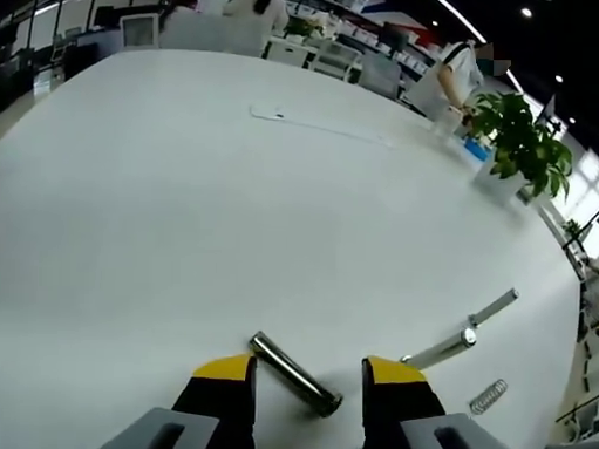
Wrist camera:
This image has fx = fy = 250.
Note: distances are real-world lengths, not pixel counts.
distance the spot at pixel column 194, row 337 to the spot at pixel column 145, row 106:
32.9 centimeters.
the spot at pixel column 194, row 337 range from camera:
11.7 centimeters.
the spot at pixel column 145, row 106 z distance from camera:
27.9 centimeters.
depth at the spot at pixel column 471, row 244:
30.3 centimeters.
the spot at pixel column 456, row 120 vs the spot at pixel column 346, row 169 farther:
The spot at pixel column 456, row 120.
